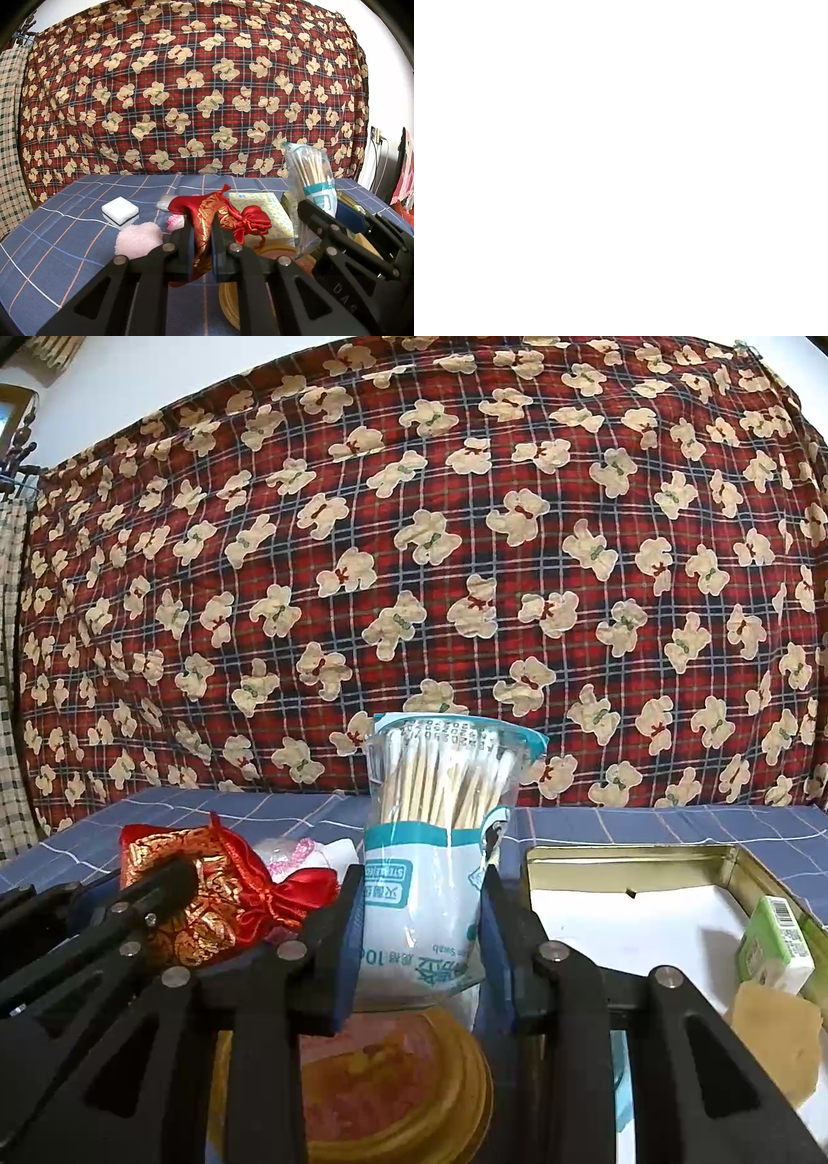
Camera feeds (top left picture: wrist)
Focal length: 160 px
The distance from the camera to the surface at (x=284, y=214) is 21.5 centimeters.
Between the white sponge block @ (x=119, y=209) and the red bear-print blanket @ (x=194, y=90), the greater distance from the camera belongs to the red bear-print blanket.
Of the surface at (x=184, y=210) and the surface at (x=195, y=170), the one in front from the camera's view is the surface at (x=184, y=210).
